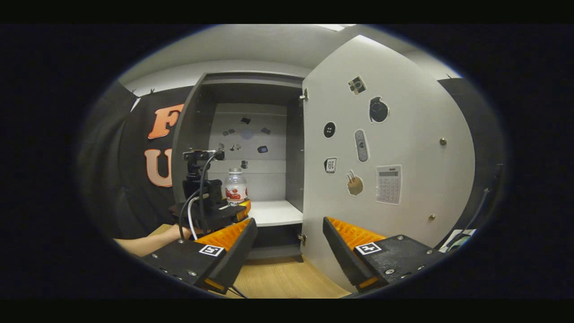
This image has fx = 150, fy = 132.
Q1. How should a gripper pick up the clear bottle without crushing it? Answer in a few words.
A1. Grip its sides gently, keeping it upright.

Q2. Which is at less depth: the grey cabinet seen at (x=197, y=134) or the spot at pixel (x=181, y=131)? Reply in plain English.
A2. Between the grey cabinet seen at (x=197, y=134) and the spot at pixel (x=181, y=131), the one closer to the camera is the spot at pixel (x=181, y=131).

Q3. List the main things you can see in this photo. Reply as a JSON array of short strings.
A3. ["cabinet with an open door", "stickers on the cabinet door", "clear bottle with a red label", "orange and black gripper fingers", "black device with cables", "orange letters on a dark backdrop", "person's arm"]

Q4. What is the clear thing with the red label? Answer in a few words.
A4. A clear bottle

